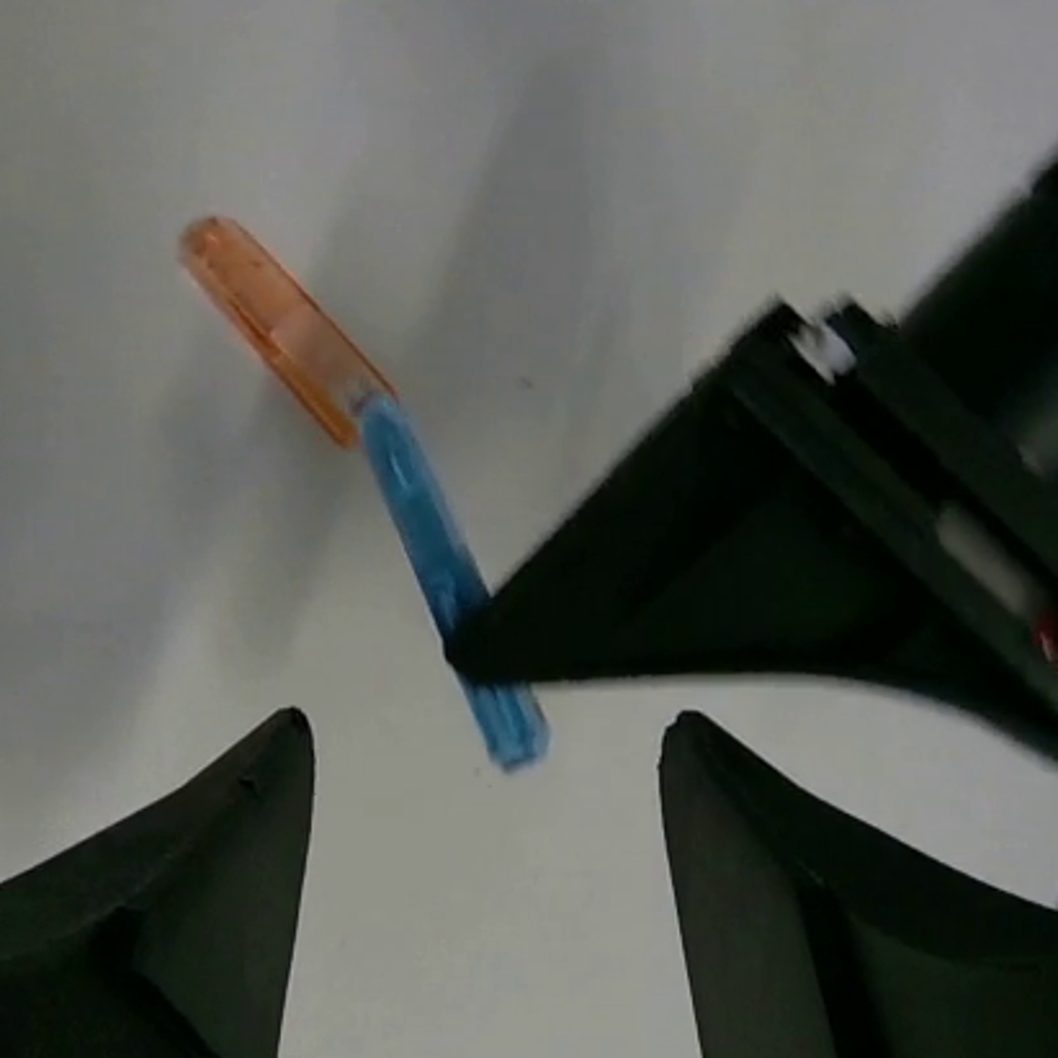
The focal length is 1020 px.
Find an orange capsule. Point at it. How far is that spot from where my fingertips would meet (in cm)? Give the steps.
Where the fingertips would meet: at (486, 741), depth ≈ 14.9 cm
Orange capsule: at (276, 317), depth ≈ 32.0 cm
Ahead = object depth - fingertip depth = 32.0 - 14.9 = 17.1 cm
Right of the fingertips ≈ -6.9 cm
Down from the fingertips ≈ -10.9 cm
Straight-line distance = sqrt(ahead^2 + right^2 + down^2) = sqrt(17.1^2 + (-6.9)^2 + (-10.9)^2) = 21.4 cm
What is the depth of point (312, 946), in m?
0.338
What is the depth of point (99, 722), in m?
0.300
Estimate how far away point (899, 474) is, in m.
0.180
